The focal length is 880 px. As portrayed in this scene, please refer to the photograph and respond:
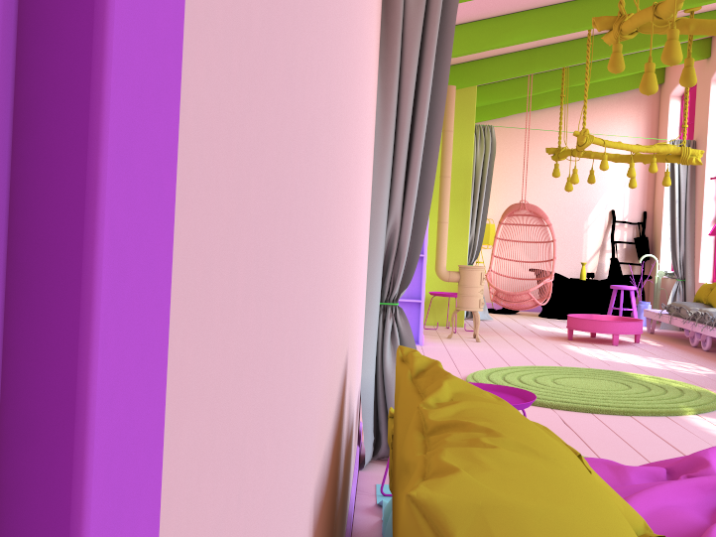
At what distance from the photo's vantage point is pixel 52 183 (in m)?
0.22

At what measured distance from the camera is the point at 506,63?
10112 millimetres

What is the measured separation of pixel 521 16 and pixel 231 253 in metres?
8.15

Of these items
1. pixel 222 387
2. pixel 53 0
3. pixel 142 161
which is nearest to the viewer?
pixel 53 0

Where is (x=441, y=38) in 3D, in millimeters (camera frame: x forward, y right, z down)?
(4479, 430, -1180)

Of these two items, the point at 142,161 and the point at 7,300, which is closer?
the point at 7,300

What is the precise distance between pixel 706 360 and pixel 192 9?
9410 millimetres

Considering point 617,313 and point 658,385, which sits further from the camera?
point 617,313

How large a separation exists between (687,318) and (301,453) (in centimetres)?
999

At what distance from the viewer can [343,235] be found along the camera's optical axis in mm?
1638

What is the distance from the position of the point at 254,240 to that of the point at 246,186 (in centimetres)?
5

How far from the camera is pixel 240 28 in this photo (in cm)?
43

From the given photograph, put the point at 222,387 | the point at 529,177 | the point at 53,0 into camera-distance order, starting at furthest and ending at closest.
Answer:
the point at 529,177, the point at 222,387, the point at 53,0

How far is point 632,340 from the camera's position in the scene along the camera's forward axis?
34.6 ft

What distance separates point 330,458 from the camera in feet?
5.26

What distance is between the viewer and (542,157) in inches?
564

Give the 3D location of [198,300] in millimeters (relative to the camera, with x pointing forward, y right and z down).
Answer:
(371, -66, 13)

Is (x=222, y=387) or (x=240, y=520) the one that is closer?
(x=222, y=387)

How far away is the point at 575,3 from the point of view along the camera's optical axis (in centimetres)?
808

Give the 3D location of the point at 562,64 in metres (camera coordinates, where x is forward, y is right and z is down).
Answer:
(10.10, 2.38, -2.37)

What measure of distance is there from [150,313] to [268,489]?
16.4 inches

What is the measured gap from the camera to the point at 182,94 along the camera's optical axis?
32 cm

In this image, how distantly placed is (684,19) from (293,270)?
4981 mm
